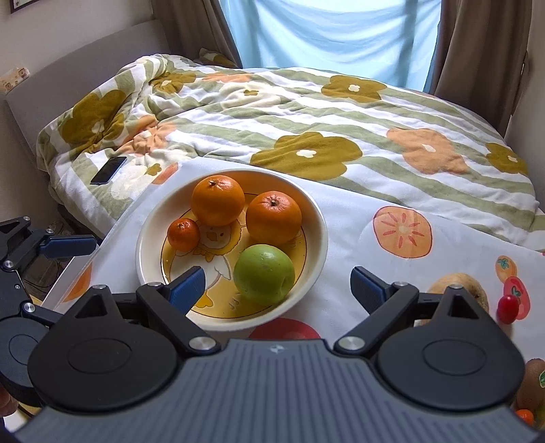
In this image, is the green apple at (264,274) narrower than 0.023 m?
No
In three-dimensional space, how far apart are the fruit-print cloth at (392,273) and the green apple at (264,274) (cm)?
Roughly 14.1 cm
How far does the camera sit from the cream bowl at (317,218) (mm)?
Roughly 257 mm
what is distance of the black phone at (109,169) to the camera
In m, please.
Roughly 0.694 m
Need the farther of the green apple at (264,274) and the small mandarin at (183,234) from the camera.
The small mandarin
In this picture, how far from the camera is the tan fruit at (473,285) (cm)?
Roughly 16.7 cm
